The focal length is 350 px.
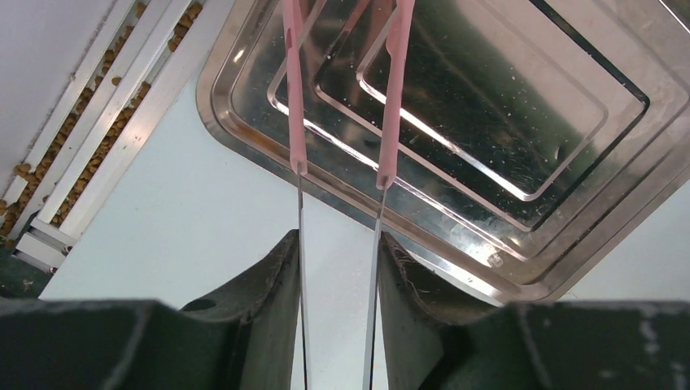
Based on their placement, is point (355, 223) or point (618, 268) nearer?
point (355, 223)

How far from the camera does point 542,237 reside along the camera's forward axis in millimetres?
302

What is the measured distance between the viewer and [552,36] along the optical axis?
0.238m

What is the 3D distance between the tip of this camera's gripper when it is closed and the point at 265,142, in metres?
0.133

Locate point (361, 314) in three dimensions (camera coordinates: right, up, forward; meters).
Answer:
(0.013, -0.111, 0.327)

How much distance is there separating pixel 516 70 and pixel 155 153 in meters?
0.267

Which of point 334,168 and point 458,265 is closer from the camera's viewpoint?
point 334,168

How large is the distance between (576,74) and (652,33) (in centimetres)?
5.4

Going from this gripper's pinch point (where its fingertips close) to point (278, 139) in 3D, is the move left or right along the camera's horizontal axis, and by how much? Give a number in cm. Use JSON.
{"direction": "left", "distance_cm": 4.8}

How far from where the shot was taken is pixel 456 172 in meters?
0.274

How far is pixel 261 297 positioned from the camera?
78 millimetres

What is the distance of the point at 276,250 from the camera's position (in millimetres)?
115

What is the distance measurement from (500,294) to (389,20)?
0.819 feet

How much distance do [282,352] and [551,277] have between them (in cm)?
29.9

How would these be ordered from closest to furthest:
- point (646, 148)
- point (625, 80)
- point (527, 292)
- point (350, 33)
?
point (350, 33) → point (625, 80) → point (646, 148) → point (527, 292)

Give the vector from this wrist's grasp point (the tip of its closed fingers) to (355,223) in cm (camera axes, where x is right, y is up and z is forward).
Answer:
(0.9, -0.5, 13.9)

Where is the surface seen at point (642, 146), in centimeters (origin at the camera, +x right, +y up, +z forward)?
(23.3, 3.9, 27.3)

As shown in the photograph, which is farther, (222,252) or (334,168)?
(222,252)

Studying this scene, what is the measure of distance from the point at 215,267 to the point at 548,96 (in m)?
0.295

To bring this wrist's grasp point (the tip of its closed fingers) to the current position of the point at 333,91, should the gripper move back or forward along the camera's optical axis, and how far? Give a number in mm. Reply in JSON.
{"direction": "forward", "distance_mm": 96}

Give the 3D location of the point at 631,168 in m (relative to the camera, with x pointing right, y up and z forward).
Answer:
(0.229, 0.022, 0.280)

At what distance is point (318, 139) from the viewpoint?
0.258 m

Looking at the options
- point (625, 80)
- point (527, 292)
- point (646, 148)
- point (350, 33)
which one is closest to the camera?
point (350, 33)

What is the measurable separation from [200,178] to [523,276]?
291mm

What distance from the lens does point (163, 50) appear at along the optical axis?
252mm

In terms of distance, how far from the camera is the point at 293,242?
0.124 metres

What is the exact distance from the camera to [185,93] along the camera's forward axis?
24.1 cm
